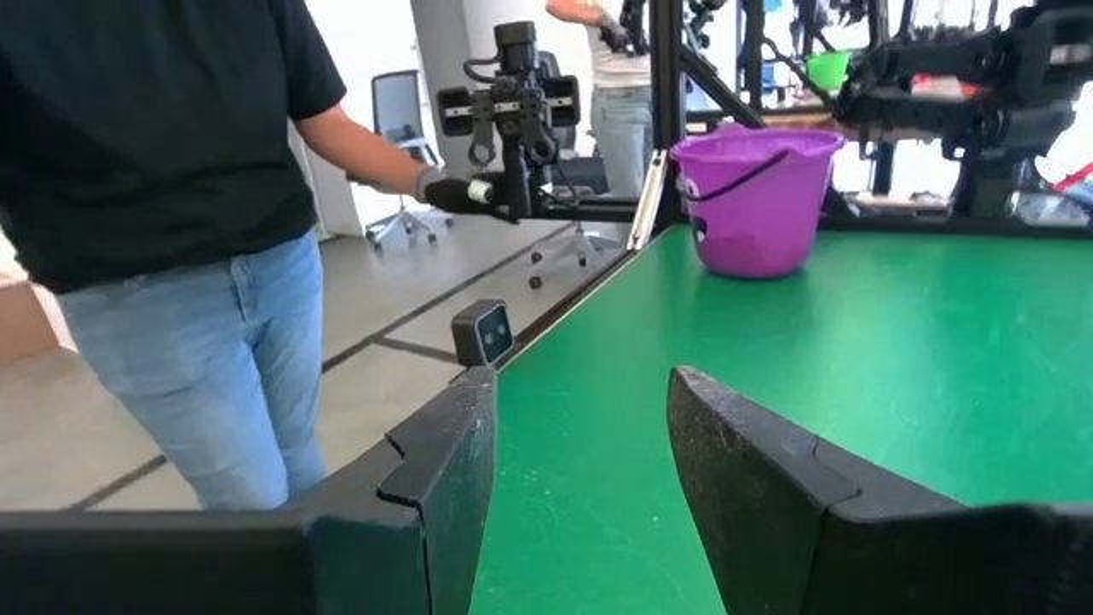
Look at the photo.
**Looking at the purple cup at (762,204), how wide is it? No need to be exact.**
5 inches

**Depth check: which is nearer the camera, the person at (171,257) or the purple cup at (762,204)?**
The purple cup

